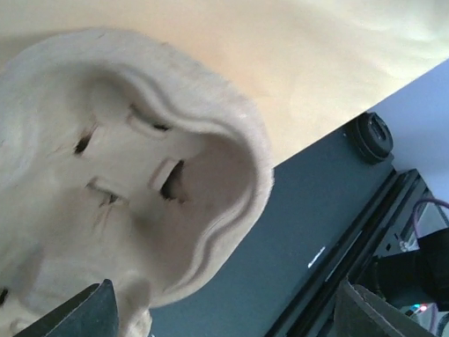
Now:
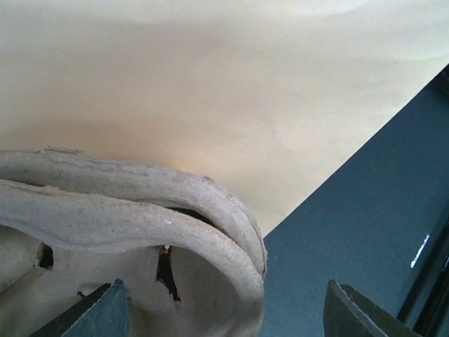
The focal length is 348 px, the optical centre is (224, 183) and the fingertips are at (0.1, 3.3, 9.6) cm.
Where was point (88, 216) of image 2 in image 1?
[197, 93]
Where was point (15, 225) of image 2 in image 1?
[141, 84]
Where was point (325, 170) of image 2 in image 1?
[304, 142]
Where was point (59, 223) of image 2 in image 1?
[179, 90]
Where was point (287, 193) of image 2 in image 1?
[275, 149]
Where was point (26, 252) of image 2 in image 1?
[76, 129]
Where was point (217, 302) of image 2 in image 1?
[231, 196]
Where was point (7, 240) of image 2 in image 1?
[73, 110]
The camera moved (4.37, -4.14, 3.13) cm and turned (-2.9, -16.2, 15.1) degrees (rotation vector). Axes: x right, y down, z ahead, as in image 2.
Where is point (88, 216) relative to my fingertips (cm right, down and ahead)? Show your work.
In image 1: (197, 93)
Lens distortion: small
With the camera's turn undone = (197, 93) rotated by (2.9, 16.2, -15.1) degrees = (270, 70)
Shift in x = 270 − 88 = 182 px
Pixels from centre = 270 − 224 = 46 px
Depth = (focal length × move right − pixels from centre × move ahead) / shift = (348 × 4.37 − 46 × 3.13) / 182 = (1520.76 − 143.98) / 182 = 1376.78 / 182 = 7.6 cm
Right of the camera = (x − centre x) × depth / focal length = (88 − 224) × 7.6 / 348 = -3.0 cm
Down from the camera = (y − centre y) × depth / focal length = (216 − 183) × 7.6 / 348 = 0.7 cm
Offset = (right, down, depth) − fingertips = (-3.0, 0.7, 7.6) − (0.1, 3.3, 9.6) = (-3.1, -2.6, -2.0) cm
Between the fingers? no
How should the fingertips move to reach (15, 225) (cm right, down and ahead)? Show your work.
In image 1: (141, 84)
Lens distortion: small
With the camera's turn undone = (141, 84) rotated by (2.9, 16.2, -15.1) degrees = (215, 81)
Shift in x = 215 − 15 = 200 px
Pixels from centre = 215 − 224 = -9 px
Depth = (focal length × move right − pixels from centre × move ahead) / shift = (348 × 4.37 − (-9) × 3.13) / 200 = (1520.76 − (-28.17)) / 200 = 1548.93 / 200 = 7.7 cm
Right of the camera = (x − centre x) × depth / focal length = (15 − 224) × 7.7 / 348 = -4.6 cm
Down from the camera = (y − centre y) × depth / focal length = (225 − 183) × 7.7 / 348 = 0.9 cm
Offset = (right, down, depth) − fingertips = (-4.6, 0.9, 7.7) − (0.1, 3.3, 9.6) = (-4.7, -2.4, -1.9) cm
Between the fingers? no
